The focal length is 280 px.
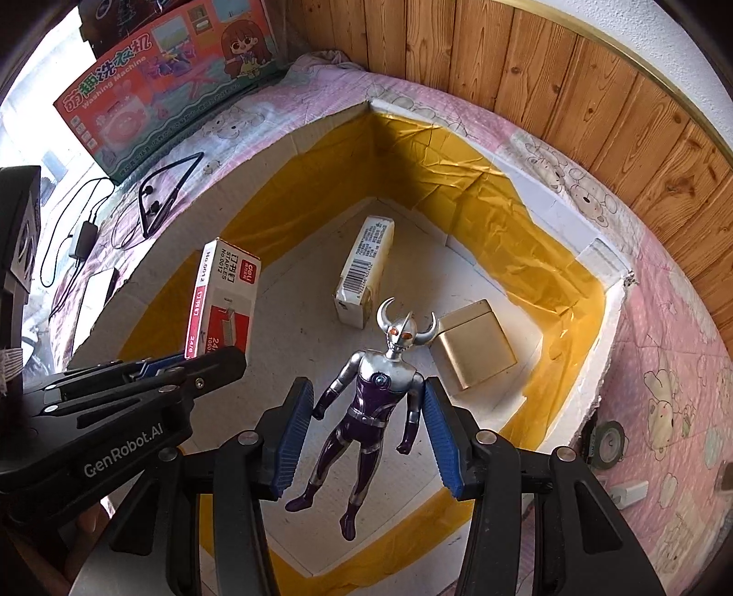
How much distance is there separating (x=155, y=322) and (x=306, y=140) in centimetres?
17.1

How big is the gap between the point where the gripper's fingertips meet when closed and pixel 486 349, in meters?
0.09

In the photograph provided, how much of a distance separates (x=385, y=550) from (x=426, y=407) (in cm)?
11.2

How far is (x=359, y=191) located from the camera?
0.25 m

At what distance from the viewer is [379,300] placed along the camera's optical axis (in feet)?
0.78

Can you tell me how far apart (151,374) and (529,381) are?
0.24m

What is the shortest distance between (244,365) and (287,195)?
0.421 ft

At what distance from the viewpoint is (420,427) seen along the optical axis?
0.20 m

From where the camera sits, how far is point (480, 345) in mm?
174

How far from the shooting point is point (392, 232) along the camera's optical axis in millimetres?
204

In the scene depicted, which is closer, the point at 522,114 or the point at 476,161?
the point at 476,161

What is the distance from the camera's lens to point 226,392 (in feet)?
0.71

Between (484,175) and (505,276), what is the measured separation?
0.09m

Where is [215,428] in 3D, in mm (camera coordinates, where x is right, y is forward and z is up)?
(-130, 204, -102)

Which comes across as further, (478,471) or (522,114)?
(522,114)

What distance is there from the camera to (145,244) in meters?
0.29

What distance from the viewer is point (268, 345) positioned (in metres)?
0.23

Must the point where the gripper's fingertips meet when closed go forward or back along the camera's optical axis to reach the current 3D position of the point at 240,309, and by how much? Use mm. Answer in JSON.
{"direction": "forward", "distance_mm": 22}

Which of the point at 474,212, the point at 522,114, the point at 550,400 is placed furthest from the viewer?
the point at 522,114

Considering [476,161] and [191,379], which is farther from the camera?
[476,161]

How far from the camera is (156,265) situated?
14.2cm

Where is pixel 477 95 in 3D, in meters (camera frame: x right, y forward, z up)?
(0.182, 0.336, 0.353)

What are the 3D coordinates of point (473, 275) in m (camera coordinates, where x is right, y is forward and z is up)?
(0.096, 0.241, 0.032)

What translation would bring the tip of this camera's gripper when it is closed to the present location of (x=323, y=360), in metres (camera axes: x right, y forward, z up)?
(-0.036, 0.094, -0.003)

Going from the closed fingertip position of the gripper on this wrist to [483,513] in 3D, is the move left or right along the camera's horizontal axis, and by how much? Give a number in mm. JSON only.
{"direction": "right", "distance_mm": 25}

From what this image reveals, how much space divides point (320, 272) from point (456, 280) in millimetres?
122

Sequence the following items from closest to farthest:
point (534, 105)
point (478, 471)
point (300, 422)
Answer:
point (478, 471) → point (300, 422) → point (534, 105)
